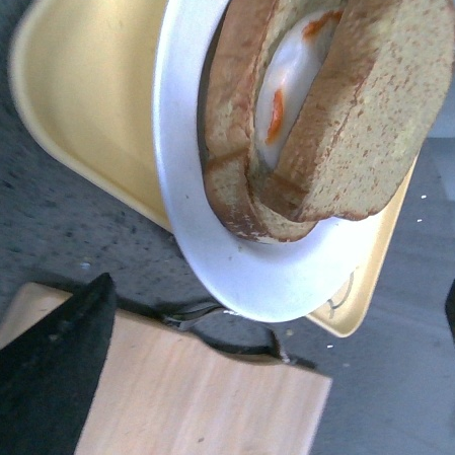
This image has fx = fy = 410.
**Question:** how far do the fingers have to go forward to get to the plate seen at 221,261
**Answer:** 2.5 in

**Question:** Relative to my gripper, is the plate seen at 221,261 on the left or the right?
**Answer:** left

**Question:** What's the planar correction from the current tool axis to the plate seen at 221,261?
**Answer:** left 0.7 in, down 1.4 in

